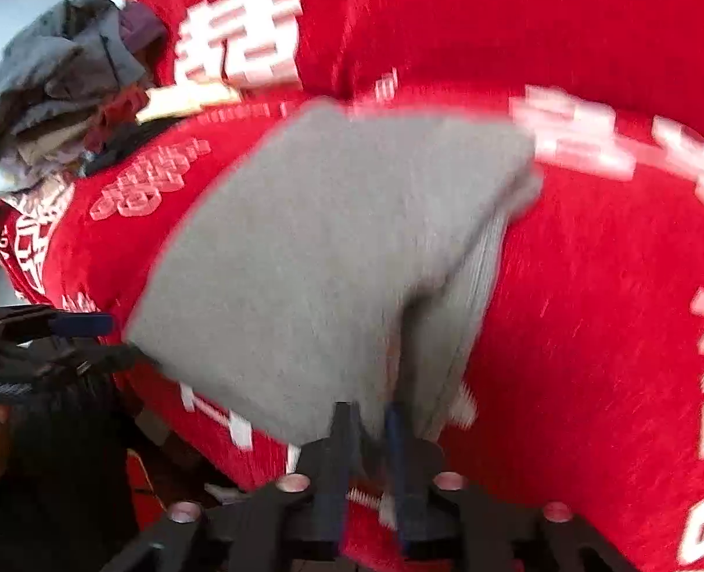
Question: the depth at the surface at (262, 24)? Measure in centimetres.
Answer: 52.9 cm

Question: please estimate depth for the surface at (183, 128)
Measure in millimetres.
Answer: 579 mm

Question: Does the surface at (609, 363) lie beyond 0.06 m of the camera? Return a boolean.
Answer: true

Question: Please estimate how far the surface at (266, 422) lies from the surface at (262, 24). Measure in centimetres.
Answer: 68.8 cm

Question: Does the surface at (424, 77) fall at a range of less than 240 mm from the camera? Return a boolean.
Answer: false

